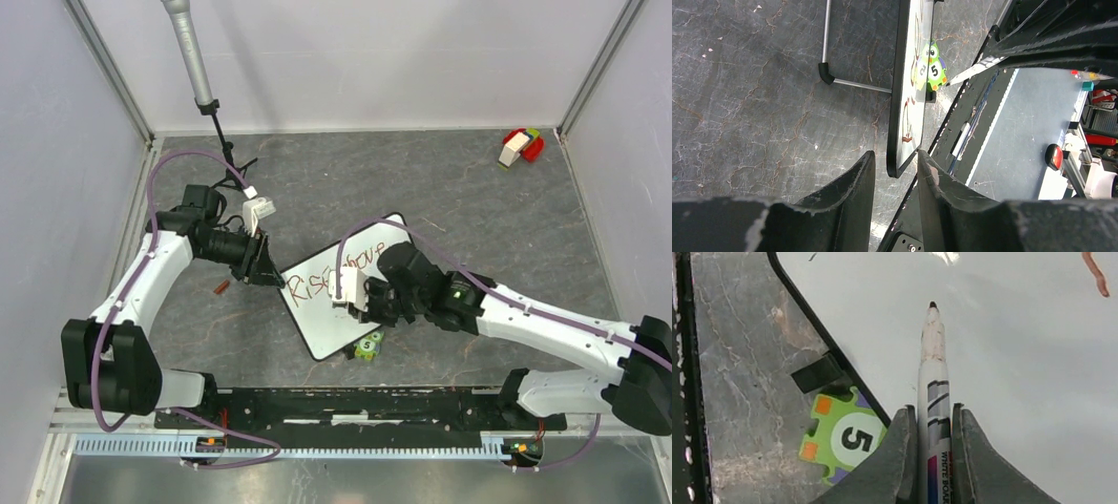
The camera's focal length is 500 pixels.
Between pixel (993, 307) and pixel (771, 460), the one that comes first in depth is pixel (993, 307).
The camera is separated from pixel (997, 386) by 21.9 centimeters.
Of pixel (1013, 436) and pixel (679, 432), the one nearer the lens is pixel (1013, 436).
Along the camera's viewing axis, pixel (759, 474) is 28.3 centimeters out.
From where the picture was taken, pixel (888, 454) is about 10.3 centimeters away.
